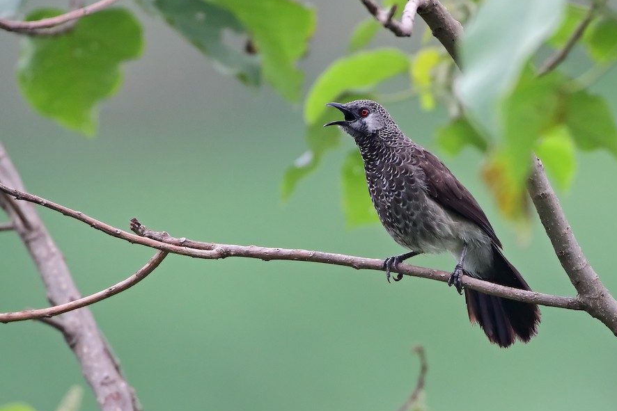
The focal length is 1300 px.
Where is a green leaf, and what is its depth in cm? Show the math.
Pixel: (78, 65)
Endpoints: (33, 106), (133, 15)
Apparent span = √((133 − 33)² + (106 − 15)²) = 135 px
Actual span ≈ 9.1 cm
Depth = focal length × actual span ÷ apparent span = 1300 × 9.1 ÷ 135 = 87.6 cm
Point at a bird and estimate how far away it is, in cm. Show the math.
Pixel: (435, 219)
Endpoints: (337, 102), (529, 339)
Apparent span = √((529 − 337)² + (339 − 102)²) = 305 px
Actual span ≈ 22.8 cm
Depth = focal length × actual span ÷ apparent span = 1300 × 22.8 ÷ 305 = 97.2 cm
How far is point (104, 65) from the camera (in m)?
0.88
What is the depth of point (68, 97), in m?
0.89
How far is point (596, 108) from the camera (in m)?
0.74
